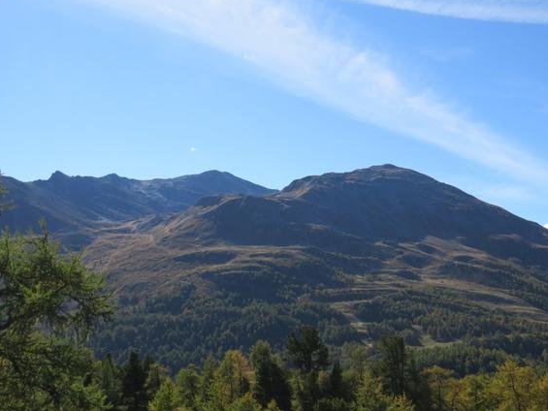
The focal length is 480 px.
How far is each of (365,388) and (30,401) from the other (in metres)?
43.5

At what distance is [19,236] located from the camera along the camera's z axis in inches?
685

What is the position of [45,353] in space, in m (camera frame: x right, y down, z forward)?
(-7.57, 4.90, 16.11)

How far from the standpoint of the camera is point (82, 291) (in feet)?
55.2

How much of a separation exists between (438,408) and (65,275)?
232 ft

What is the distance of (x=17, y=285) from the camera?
15.8 meters

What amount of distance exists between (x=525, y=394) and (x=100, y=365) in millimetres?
50572

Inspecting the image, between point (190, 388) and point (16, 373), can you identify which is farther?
point (190, 388)

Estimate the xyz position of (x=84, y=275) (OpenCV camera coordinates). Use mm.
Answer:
(-6525, 2430, 16764)

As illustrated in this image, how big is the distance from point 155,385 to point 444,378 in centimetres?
4580

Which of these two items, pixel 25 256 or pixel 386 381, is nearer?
pixel 25 256

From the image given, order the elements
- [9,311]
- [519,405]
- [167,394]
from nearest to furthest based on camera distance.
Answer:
1. [9,311]
2. [167,394]
3. [519,405]

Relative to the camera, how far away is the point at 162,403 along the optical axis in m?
37.7

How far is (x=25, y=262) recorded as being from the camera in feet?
54.0

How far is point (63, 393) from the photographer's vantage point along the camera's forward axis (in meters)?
16.2

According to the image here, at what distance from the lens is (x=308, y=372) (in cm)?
7281

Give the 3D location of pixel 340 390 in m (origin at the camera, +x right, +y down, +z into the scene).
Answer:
(9.72, 26.77, 69.18)

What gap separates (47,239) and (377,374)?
6611 centimetres

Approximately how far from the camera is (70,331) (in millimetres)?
17523

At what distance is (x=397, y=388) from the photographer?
71479mm

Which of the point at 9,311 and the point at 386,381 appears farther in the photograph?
the point at 386,381

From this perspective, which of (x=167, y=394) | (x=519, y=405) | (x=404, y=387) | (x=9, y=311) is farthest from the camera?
(x=404, y=387)

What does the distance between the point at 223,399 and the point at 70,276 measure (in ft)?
127
